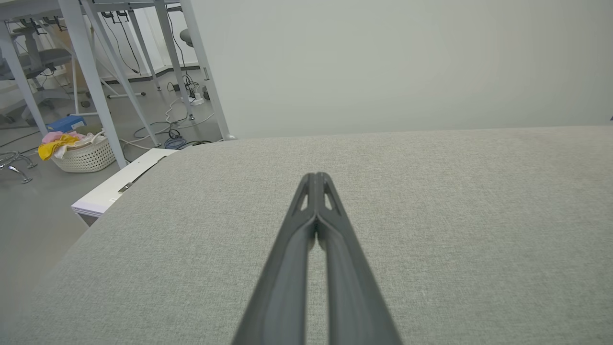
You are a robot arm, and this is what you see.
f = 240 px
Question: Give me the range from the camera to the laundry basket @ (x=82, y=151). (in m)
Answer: 1.063 metres.

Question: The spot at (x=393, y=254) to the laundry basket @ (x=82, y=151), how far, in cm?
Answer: 142.6 centimetres.

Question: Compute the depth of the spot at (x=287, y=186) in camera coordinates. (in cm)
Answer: 33.4 centimetres.

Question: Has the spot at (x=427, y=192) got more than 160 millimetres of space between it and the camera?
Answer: Yes.

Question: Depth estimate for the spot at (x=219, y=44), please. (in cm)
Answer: 60.8 centimetres.

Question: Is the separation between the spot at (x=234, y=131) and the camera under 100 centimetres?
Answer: Yes.

